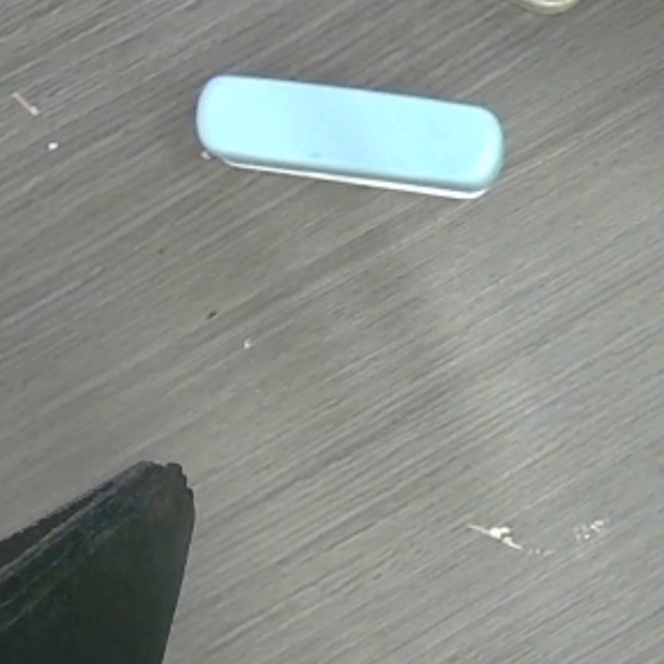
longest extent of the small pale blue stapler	4 inches
